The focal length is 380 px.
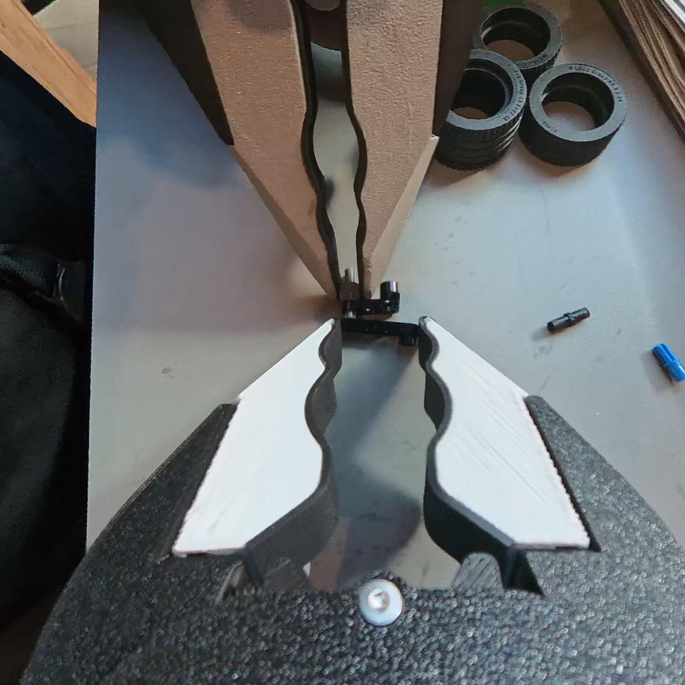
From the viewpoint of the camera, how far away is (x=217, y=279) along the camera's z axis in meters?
0.172

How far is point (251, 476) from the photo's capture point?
0.075 metres

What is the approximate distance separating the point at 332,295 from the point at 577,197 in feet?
0.386

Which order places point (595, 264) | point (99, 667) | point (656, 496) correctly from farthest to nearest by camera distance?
1. point (595, 264)
2. point (656, 496)
3. point (99, 667)

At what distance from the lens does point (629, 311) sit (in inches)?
5.63

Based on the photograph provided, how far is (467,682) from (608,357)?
5.48 inches

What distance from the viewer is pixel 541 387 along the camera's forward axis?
14.0cm

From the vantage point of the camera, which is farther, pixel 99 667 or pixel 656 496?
pixel 656 496

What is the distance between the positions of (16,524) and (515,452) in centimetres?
20.3

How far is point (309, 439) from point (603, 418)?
4.69 inches

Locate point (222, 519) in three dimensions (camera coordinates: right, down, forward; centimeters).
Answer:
(-2.1, 3.1, 6.8)

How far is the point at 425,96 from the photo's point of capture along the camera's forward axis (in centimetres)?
10.9

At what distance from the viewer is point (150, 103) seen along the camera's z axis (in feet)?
0.669

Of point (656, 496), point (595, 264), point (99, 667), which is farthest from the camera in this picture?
point (595, 264)

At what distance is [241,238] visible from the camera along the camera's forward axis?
0.176 m

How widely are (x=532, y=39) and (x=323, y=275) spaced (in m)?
0.161

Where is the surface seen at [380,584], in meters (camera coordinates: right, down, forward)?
(0.006, 0.040, 0.059)

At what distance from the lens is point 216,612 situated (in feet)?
0.166

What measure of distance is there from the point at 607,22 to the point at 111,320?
27.7 centimetres

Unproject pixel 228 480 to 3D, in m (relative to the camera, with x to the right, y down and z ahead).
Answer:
(-0.022, 0.027, 0.075)

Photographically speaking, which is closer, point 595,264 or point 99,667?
point 99,667

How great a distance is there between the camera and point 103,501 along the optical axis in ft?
0.496
